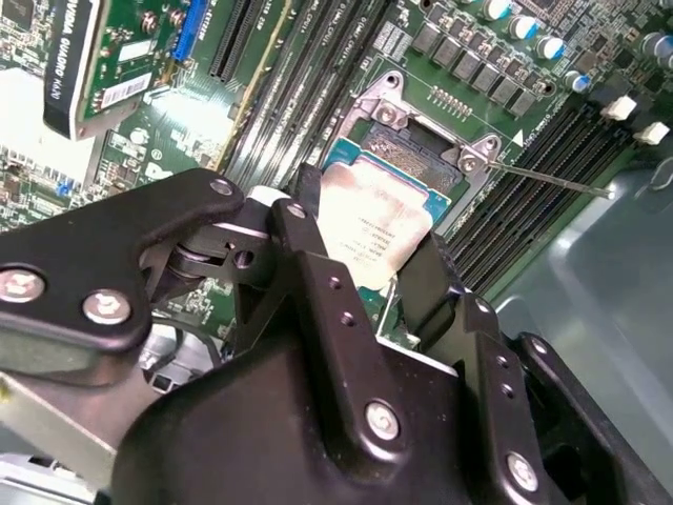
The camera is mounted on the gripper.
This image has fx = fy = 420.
Quick one: depth of the surface at column 364, row 140? Answer in a sentence.
Along the camera's viewing axis, the surface at column 364, row 140 is 19.8 cm out.
Quick one: depth of the surface at column 279, row 170? Answer in a sentence.
Along the camera's viewing axis, the surface at column 279, row 170 is 20.8 cm out.
Quick one: depth of the surface at column 463, row 245? Answer in a sentence.
Along the camera's viewing axis, the surface at column 463, row 245 is 22.7 cm out.
Quick one: depth of the surface at column 618, row 435? Answer in a sentence.
Along the camera's viewing axis, the surface at column 618, row 435 is 9.5 cm out.
